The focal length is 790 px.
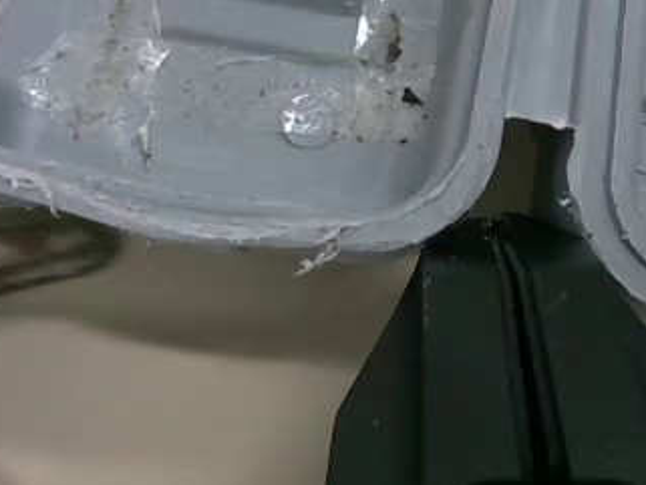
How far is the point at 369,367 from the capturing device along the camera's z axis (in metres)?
0.069

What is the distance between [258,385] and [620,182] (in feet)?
0.177

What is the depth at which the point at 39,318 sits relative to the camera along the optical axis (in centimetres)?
10.8

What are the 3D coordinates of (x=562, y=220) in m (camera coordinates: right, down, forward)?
(0.026, -0.002, 0.084)

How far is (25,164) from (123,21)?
0.094ft

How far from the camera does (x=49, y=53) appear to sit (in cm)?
10.2

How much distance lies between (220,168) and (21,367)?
36 millimetres

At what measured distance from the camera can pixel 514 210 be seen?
93 millimetres

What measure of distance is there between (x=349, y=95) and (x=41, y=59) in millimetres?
38

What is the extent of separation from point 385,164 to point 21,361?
0.173 feet

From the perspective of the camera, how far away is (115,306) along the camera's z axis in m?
0.108

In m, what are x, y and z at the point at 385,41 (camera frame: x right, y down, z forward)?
(0.008, -0.027, 0.103)

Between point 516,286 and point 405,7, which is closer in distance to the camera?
point 516,286

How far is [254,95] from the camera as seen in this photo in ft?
0.334

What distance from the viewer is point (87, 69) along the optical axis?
4.01 inches

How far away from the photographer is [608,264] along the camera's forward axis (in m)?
0.081

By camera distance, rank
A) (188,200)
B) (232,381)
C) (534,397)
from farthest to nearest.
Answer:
(232,381) > (188,200) > (534,397)

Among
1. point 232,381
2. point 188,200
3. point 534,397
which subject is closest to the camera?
point 534,397

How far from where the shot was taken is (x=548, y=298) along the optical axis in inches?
2.84

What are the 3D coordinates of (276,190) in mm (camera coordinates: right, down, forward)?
(-6, -6, 98)

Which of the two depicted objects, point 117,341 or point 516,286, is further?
point 117,341
